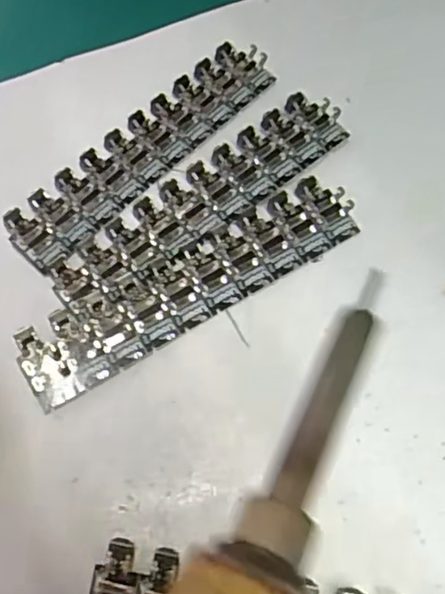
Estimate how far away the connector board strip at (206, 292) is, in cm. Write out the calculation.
Edge pixels: (23, 375), (344, 189)
Physical size ~ 11.0 cm
Apparent size = sqrt((344 - 23)**2 + (375 - 189)**2) = 371 px
Focal length ~ 640 px
Depth = focal length * physical size / apparent size = 640 * 11.0 / 371 = 19.0 cm
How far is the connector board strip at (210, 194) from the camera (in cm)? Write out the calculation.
Edge pixels: (91, 283), (338, 108)
Physical size ~ 9.6 cm
Apparent size = sqrt((338 - 91)**2 + (283 - 108)**2) = 303 px
Depth = focal length * physical size / apparent size = 640 * 9.6 / 303 = 20.3 cm
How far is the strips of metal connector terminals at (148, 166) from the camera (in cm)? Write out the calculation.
Edge pixels: (17, 251), (265, 56)
Physical size ~ 10.6 cm
Apparent size = sqrt((265 - 17)**2 + (251 - 56)**2) = 315 px
Depth = focal length * physical size / apparent size = 640 * 10.6 / 315 = 21.5 cm
